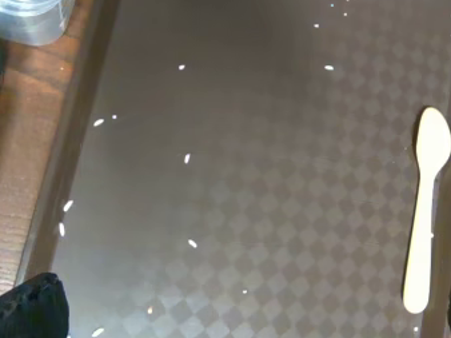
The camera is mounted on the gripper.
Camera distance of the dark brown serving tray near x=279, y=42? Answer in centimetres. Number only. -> 32
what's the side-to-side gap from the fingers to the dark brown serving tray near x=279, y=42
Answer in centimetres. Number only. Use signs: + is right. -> 2
